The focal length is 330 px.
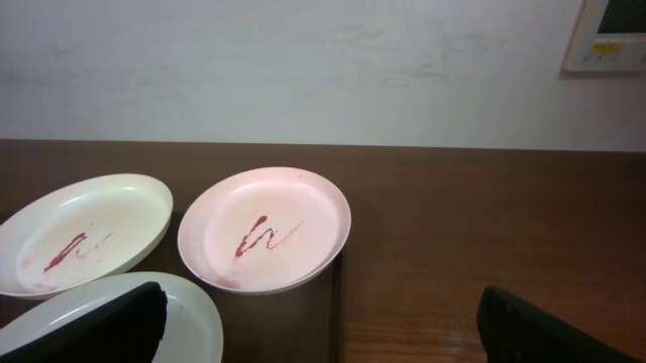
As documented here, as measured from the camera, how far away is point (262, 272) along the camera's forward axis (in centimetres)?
32.3

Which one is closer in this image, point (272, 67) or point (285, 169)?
point (285, 169)

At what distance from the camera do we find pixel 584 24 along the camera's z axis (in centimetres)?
48.3

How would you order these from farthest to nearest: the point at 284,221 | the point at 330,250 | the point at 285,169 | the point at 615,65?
the point at 615,65 → the point at 285,169 → the point at 284,221 → the point at 330,250

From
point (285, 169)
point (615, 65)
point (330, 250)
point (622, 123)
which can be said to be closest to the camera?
point (330, 250)

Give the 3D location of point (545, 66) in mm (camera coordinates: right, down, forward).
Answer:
(364, -185, 524)

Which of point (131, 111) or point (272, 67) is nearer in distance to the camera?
point (272, 67)

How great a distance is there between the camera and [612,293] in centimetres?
30.1

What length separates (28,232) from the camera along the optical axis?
372 millimetres

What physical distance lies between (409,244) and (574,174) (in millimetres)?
332

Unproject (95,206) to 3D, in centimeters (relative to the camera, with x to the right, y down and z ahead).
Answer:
(-28.5, 3.3, 41.2)

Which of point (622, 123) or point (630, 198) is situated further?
point (622, 123)

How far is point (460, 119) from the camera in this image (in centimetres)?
58.1

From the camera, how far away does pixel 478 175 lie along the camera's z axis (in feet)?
1.65

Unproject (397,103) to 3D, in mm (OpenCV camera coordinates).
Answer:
(137, -136, 579)

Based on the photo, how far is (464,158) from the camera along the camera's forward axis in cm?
55.8

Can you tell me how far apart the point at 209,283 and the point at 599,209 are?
0.48m

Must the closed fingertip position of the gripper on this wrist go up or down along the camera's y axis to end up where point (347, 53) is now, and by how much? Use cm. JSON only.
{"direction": "up", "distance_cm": 24.6}

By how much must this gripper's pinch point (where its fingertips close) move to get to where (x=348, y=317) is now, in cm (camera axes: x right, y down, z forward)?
(2.5, 8.5, 19.0)

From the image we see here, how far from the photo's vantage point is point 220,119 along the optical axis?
24.54 inches

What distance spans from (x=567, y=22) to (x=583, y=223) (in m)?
0.31

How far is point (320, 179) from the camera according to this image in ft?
1.34

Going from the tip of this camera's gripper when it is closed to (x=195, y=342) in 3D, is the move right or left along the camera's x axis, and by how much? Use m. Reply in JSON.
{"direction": "left", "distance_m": 0.102}

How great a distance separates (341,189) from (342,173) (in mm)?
49

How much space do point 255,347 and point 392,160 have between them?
38.0cm

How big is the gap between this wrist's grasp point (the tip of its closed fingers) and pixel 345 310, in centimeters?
21.4

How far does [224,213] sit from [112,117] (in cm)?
41.8
